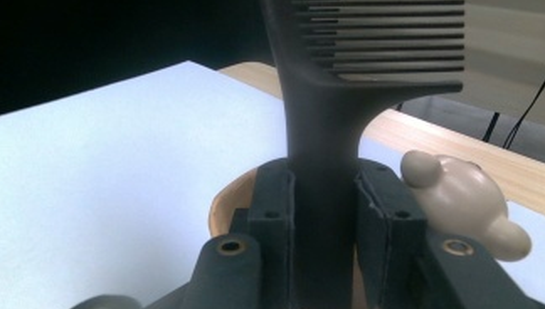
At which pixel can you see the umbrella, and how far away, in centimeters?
I don't see the umbrella anywhere in the frame.
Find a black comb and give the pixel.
(354, 93)
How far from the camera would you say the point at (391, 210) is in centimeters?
7.4 centimeters
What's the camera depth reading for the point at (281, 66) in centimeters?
9.3 centimeters
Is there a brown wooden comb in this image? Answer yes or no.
no
